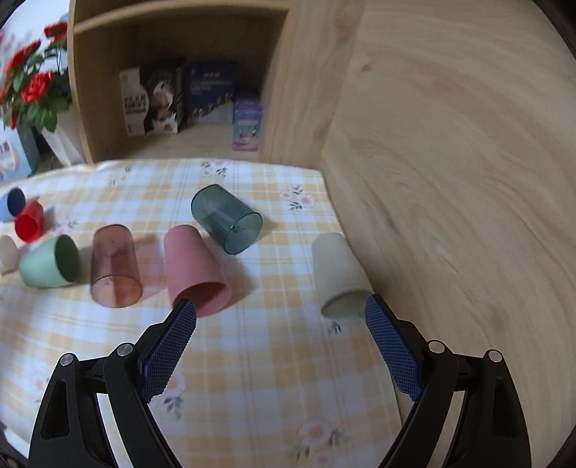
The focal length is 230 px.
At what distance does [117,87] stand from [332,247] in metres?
0.67

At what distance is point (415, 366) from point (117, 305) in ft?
1.04

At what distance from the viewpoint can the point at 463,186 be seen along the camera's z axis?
0.555 ft

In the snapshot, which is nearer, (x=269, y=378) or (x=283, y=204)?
(x=269, y=378)

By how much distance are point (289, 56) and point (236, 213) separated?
0.985ft

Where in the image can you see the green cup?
[52, 262]

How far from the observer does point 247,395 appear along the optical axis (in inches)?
8.23

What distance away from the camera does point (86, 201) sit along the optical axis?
1.093ft

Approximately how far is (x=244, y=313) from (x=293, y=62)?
1.374 feet

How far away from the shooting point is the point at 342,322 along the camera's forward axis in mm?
293

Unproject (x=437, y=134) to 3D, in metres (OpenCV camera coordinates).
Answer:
(0.158, -0.105, 0.193)

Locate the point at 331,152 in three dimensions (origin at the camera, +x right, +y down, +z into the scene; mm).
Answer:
(90, -166, 453)

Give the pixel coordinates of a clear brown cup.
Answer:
(115, 266)

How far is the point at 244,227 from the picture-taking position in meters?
0.31

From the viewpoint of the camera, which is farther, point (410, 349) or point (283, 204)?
point (283, 204)

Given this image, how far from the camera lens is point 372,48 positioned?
0.879 feet

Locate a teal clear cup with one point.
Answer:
(225, 220)

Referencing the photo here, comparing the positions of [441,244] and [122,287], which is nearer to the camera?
[441,244]

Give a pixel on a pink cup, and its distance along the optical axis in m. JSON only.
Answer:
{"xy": [197, 270], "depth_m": 0.226}

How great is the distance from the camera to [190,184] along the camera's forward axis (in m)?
0.42

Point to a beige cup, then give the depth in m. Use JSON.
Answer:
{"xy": [339, 275], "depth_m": 0.266}

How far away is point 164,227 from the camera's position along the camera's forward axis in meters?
0.34
